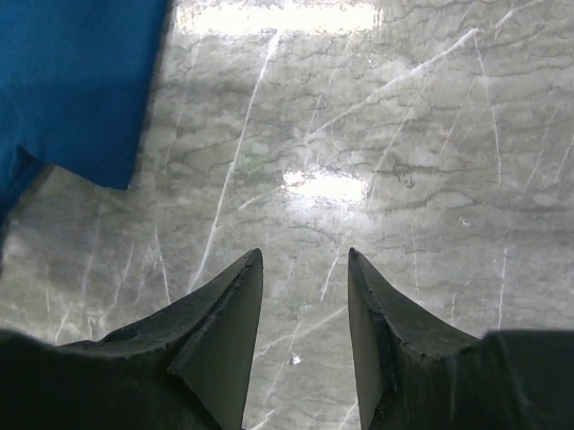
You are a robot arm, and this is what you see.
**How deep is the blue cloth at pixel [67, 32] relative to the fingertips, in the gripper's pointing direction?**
roughly 14.7 cm

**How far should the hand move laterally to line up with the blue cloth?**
left 14.0 cm

